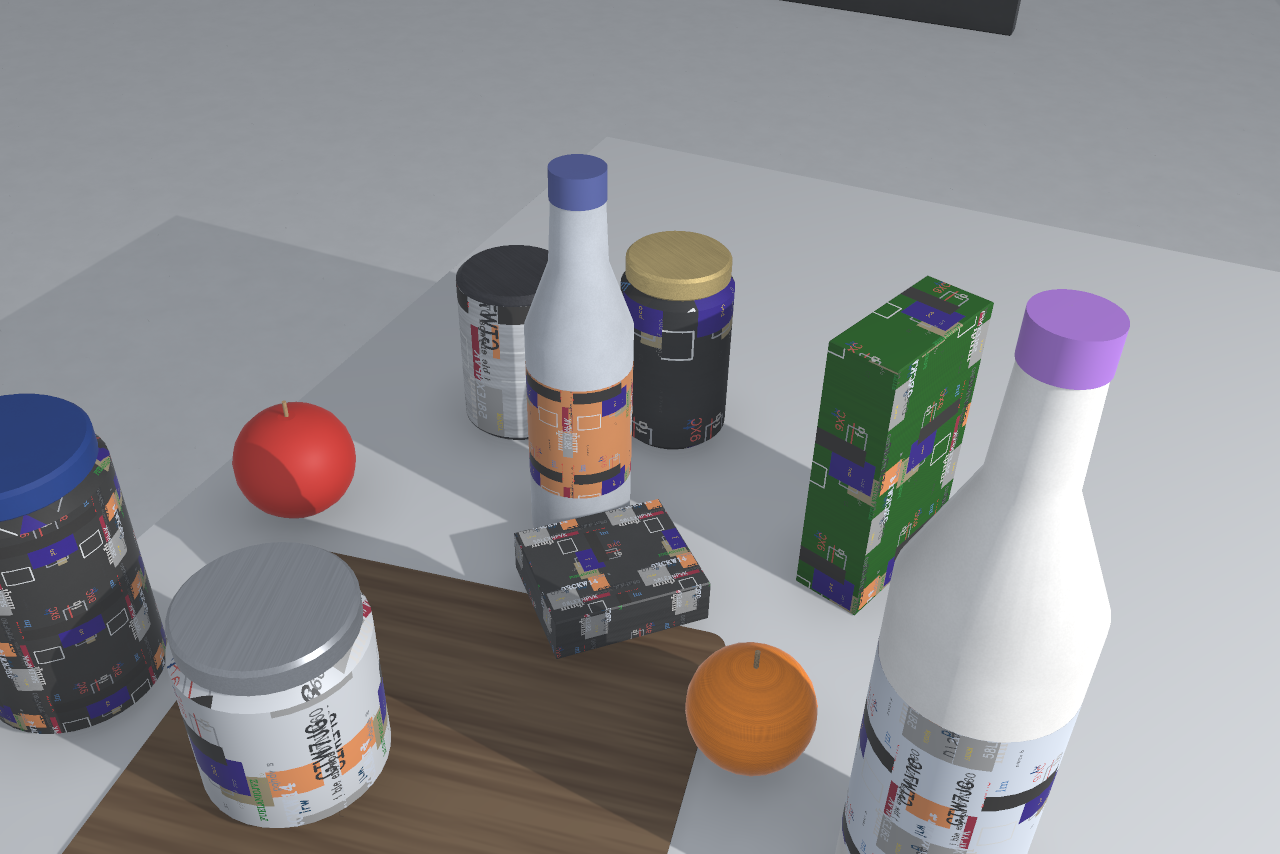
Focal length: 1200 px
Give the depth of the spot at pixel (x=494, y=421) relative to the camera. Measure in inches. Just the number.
30.9
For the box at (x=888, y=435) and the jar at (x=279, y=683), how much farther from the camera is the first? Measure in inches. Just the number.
3.9
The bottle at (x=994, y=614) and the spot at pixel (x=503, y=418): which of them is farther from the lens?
spot at pixel (x=503, y=418)
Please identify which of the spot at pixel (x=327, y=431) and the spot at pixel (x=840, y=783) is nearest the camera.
spot at pixel (x=840, y=783)
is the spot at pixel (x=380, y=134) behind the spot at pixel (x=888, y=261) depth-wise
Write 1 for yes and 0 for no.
1
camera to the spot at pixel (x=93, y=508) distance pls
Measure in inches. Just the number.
21.3
